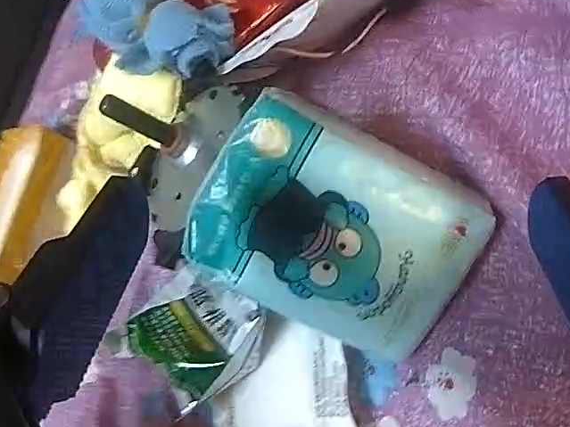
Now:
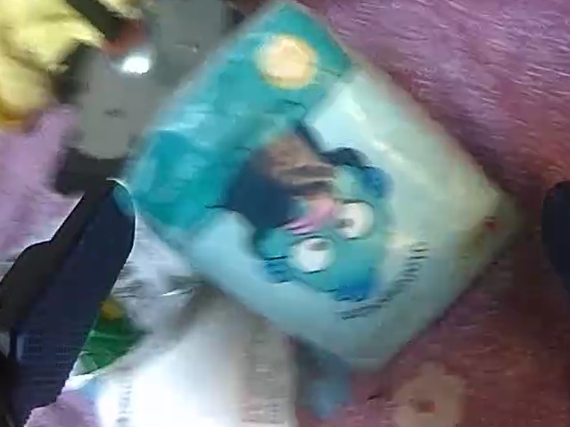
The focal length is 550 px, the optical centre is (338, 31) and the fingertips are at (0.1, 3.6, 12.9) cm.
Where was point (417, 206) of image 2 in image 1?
[394, 224]
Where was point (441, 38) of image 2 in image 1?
[422, 80]
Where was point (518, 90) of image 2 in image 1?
[491, 108]
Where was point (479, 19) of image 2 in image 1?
[457, 53]
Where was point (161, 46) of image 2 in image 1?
[205, 138]
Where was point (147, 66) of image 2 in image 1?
[196, 156]
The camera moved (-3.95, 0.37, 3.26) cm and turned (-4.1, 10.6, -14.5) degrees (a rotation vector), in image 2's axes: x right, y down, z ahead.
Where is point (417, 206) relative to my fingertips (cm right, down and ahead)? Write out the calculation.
In image 1: (394, 224)
Lens distortion: small
Without the rotation = (394, 224) rotated by (4.1, -10.6, 14.5) degrees = (248, 177)
Disparity in x = 248 − 417 = -169 px
Pixels from centre = 248 − 338 = -90 px
Depth = (focal length × move right − pixels from centre × move ahead) / disparity = (550 × (-3.95) − (-90) × 3.26) / (-169) = (-2172.5 − (-293.4)) / (-169) = -1879.1 / (-169) = 11.1 cm
Right of the camera ≈ 1.7 cm
Down from the camera ≈ 3.7 cm
From the fingertips = (right, down, depth) − fingertips = (1.7, 3.7, 11.1) − (0.1, 3.6, 12.9) = (1.6, 0.1, -1.8) cm
Between the fingers? yes
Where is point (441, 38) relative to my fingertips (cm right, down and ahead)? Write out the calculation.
In image 1: (422, 80)
Lens distortion: small
Without the rotation = (422, 80) rotated by (4.1, -10.6, 14.5) degrees = (311, 47)
Disparity in x = 311 − 441 = -130 px
Pixels from centre = 311 − 338 = -27 px
Depth = (focal length × move right − pixels from centre × move ahead) / disparity = (550 × (-3.95) − (-27) × 3.26) / (-130) = (-2172.5 − (-88.02)) / (-130) = -2084.48 / (-130) = 16.0 cm
Right of the camera = (x − centre x) × depth / focal length = (441 − 338) × 16.0 / 550 = 3.0 cm
Down from the camera = (y − centre y) × depth / focal length = (38 − 31) × 16.0 / 550 = 0.2 cm
From the fingertips = (right, down, depth) − fingertips = (3.0, 0.2, 16.0) − (0.1, 3.6, 12.9) = (2.9, -3.4, 3.1) cm
Between the fingers? no
